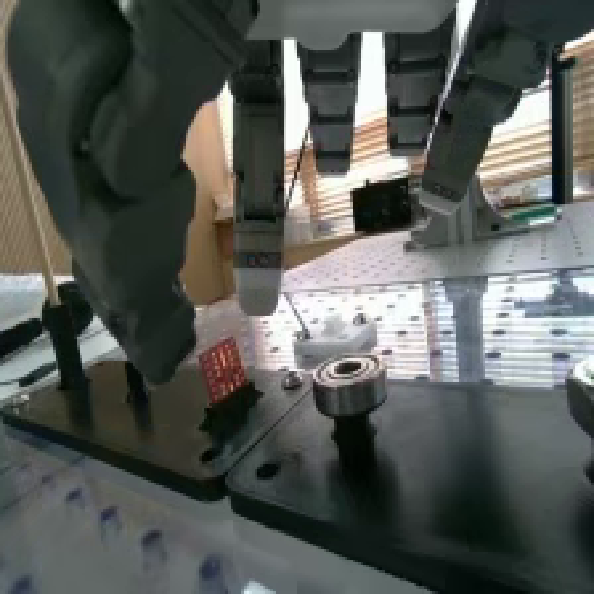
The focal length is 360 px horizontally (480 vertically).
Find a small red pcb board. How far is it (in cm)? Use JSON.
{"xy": [221, 367], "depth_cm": 15.2}
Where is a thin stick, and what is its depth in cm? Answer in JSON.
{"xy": [22, 173], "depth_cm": 21.7}
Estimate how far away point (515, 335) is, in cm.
17.6
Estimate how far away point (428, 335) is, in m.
0.201
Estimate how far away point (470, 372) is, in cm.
15.2
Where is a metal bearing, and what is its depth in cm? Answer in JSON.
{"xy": [346, 385], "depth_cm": 10.8}
